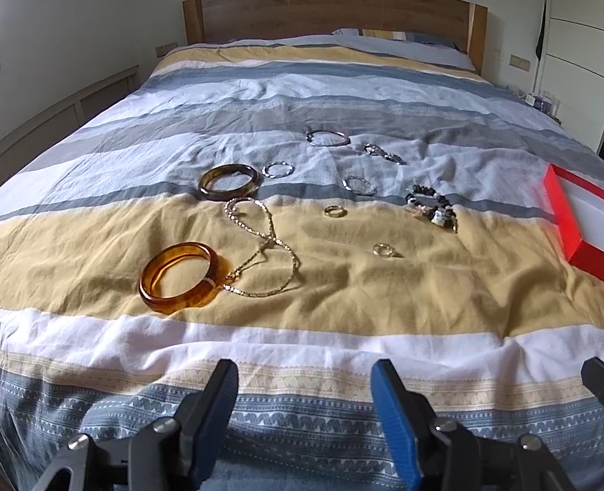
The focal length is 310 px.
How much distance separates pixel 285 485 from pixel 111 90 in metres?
2.192

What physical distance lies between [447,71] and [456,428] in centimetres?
157.7

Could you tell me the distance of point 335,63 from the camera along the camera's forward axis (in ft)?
3.740

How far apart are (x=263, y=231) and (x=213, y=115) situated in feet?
1.408

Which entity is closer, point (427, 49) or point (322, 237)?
point (322, 237)

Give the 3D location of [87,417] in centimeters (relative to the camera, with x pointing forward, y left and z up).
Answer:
(15.3, 15.4, -11.5)

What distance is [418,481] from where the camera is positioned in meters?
0.054

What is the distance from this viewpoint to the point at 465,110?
644mm

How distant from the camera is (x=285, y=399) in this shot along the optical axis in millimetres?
154

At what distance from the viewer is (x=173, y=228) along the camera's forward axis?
0.294 metres

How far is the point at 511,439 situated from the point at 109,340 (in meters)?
0.291

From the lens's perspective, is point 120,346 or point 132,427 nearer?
point 132,427

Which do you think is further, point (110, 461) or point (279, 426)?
point (279, 426)

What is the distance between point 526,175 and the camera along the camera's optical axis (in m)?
0.398

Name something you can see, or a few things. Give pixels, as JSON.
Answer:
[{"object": "wooden headboard", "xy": [335, 13]}, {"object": "beaded bracelet", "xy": [432, 208]}, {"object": "amber bangle", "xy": [182, 276]}, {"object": "empty red box", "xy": [603, 233]}, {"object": "dark brown bangle", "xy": [230, 181]}, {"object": "gold chain necklace", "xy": [267, 248]}]

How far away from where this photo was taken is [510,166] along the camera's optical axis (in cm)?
41.5

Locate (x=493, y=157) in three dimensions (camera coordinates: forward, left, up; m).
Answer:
(0.432, -0.317, 0.158)

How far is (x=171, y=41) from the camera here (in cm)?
162.3
